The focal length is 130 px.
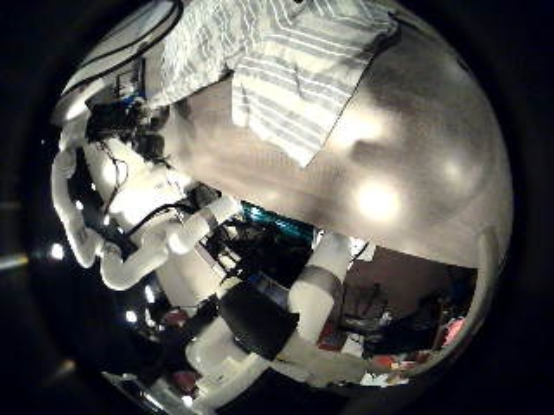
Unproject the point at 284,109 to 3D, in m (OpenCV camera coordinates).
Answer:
(0.016, -0.123, 0.147)

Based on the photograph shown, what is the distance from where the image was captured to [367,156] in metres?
0.133

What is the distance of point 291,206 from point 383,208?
0.533 ft

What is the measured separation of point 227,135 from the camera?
0.858 feet

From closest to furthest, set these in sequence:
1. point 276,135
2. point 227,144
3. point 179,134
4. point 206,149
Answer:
point 276,135
point 227,144
point 206,149
point 179,134

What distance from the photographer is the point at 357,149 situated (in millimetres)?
137

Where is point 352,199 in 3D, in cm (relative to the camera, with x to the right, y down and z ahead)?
(11.8, -0.6, 17.6)

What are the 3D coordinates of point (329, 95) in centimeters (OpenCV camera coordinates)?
(6.5, -12.2, 11.3)

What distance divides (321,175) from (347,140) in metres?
0.063

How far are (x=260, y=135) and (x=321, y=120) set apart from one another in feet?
0.332

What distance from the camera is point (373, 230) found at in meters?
0.175

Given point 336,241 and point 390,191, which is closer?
point 390,191

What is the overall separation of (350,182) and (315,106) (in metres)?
0.110

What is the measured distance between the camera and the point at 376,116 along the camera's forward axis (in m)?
0.102

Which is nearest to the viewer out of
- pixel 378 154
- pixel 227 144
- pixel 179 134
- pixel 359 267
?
pixel 378 154

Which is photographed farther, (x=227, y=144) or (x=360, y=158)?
(x=227, y=144)

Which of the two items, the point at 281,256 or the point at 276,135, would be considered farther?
the point at 281,256

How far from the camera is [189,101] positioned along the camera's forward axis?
0.893ft

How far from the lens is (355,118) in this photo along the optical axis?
0.388 ft

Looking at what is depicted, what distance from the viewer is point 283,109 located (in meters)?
0.149

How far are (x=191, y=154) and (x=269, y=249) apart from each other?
0.469 metres

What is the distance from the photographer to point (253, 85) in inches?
5.59

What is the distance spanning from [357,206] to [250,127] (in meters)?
0.219
